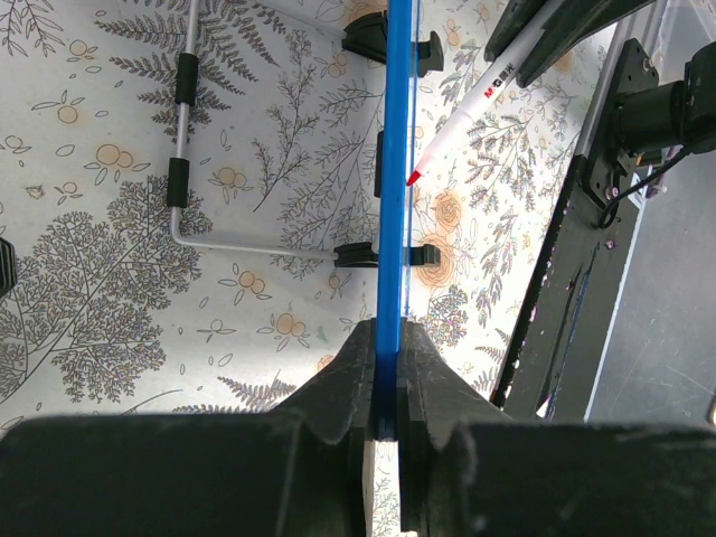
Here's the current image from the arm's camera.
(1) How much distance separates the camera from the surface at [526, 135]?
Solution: 42.6 centimetres
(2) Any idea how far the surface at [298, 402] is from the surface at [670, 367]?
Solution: 63.2 centimetres
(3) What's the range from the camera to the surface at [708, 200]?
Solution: 61.9 centimetres
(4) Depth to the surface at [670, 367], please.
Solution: 56.3 centimetres
